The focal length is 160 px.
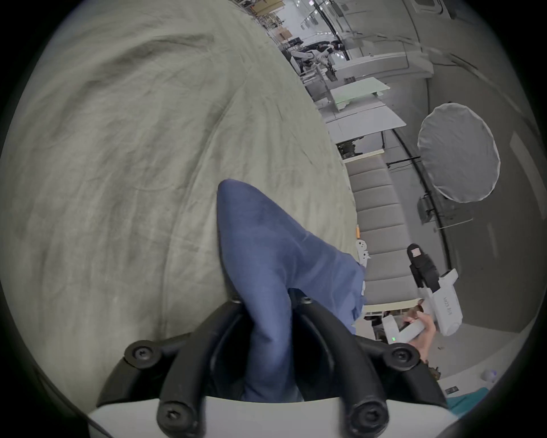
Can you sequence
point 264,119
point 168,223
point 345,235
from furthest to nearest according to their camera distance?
point 345,235
point 264,119
point 168,223

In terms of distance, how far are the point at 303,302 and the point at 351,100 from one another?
14.946ft

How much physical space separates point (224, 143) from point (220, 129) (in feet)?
0.041

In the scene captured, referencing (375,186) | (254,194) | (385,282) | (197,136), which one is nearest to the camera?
(197,136)

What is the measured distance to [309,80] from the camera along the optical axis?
10.122ft

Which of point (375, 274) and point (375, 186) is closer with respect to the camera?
point (375, 274)

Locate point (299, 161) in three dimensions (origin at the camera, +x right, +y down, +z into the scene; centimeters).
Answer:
(4.1, -9.2, 24.3)

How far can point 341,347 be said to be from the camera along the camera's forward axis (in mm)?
49

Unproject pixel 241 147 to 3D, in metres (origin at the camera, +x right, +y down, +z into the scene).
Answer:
(-0.026, -0.059, 0.123)

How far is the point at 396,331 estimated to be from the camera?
0.232 meters

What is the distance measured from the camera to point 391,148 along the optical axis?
20.965ft

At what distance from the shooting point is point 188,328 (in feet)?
0.206

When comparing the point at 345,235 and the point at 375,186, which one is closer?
the point at 345,235

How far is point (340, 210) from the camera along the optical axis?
20.28 inches

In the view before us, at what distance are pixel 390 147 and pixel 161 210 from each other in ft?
31.277

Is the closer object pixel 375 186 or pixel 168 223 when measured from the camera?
pixel 168 223

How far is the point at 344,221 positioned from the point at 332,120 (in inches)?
138.80

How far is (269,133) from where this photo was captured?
0.171m

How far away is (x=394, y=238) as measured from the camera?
0.850 metres

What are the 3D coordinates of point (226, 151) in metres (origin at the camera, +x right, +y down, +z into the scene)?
(-0.034, -0.049, 0.107)

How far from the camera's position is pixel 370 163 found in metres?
1.122

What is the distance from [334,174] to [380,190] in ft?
2.308

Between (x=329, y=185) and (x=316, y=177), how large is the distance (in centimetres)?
13.7
